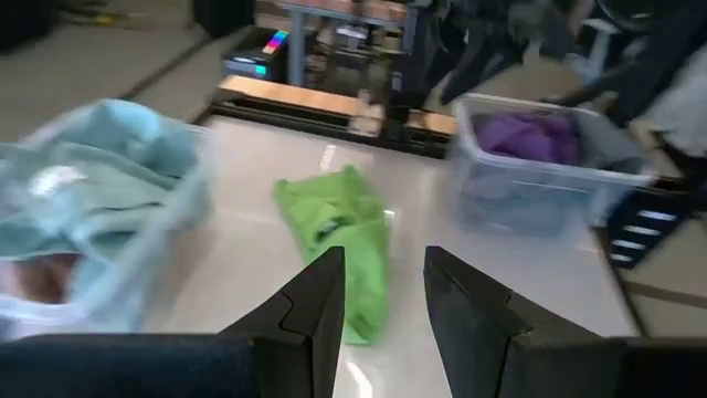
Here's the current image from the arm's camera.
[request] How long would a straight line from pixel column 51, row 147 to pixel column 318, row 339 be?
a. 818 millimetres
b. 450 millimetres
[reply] b.
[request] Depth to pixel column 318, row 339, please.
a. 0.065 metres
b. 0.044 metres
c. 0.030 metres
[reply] a.
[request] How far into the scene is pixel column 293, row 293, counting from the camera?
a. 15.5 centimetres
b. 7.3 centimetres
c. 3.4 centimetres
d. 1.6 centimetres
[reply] b.
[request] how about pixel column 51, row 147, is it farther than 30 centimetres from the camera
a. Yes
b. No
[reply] a.
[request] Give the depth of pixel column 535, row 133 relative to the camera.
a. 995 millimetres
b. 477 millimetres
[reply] b.
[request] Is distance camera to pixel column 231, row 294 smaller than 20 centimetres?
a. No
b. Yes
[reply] a.
